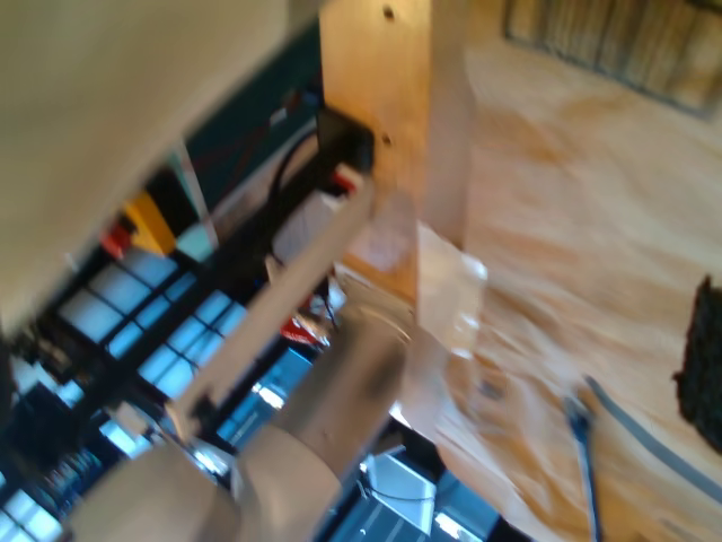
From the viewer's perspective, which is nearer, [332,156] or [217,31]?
[217,31]

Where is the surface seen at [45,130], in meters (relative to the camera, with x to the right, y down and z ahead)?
(-0.070, -0.032, 0.155)

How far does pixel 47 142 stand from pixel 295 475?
1.795ft

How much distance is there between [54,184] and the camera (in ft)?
0.514

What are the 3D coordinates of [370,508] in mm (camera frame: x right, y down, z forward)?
(47, 896, 2652)

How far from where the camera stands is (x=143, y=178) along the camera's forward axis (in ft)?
0.623

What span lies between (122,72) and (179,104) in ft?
0.067

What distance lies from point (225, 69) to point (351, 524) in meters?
2.606

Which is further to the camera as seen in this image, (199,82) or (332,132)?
(332,132)

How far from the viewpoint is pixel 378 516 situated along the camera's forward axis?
2.652 meters

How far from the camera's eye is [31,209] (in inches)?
6.06

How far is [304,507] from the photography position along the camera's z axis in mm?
660

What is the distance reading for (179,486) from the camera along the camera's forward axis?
23.15 inches

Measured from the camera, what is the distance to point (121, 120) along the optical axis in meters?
0.168

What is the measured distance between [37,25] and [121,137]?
31 millimetres

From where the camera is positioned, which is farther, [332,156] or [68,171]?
[332,156]

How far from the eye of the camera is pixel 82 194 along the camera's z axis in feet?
0.533

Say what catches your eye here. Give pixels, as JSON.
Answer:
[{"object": "wooden board", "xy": [395, 123]}]
